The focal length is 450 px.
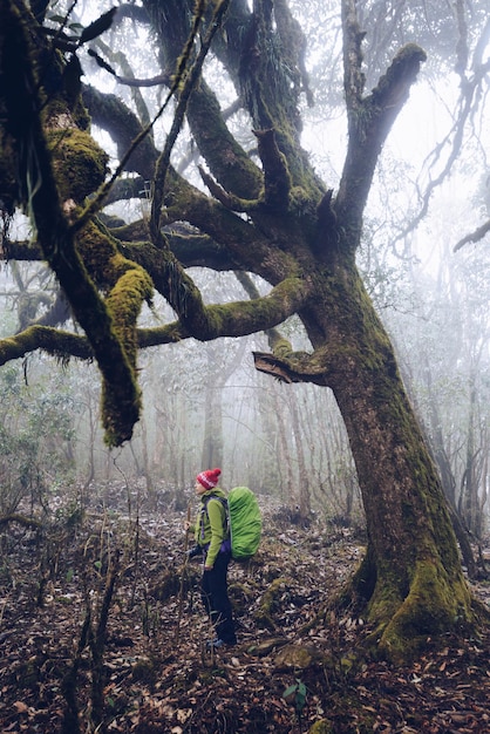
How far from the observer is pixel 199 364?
18.8 m

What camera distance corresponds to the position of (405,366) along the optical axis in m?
13.4

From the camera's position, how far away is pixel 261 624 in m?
5.76

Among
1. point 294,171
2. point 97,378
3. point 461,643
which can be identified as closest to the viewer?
point 461,643

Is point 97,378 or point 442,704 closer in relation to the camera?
point 442,704

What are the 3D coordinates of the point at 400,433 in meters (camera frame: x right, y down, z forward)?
(1.93, 0.82, 5.61)

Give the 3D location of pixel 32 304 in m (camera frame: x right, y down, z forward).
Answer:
(-5.41, -1.59, 11.49)

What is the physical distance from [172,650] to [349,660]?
188cm

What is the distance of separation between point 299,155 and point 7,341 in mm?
5275

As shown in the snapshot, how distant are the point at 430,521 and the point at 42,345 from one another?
469 centimetres

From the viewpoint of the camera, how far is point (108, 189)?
1.87 meters

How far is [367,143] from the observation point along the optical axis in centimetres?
621

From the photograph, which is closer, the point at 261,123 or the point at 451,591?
the point at 451,591

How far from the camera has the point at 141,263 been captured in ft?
13.9

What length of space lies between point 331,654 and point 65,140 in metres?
4.90

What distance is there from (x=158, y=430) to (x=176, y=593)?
1342 centimetres

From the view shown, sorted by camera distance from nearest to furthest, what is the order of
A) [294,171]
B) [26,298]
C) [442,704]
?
[442,704] → [294,171] → [26,298]

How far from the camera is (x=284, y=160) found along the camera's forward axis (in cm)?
559

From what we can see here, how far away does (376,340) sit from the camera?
6.16 metres

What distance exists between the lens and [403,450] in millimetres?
5523

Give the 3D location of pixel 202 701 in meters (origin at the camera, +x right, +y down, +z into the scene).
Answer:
(-0.37, 2.87, 3.87)

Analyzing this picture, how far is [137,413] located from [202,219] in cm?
457

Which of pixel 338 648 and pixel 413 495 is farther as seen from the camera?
pixel 413 495
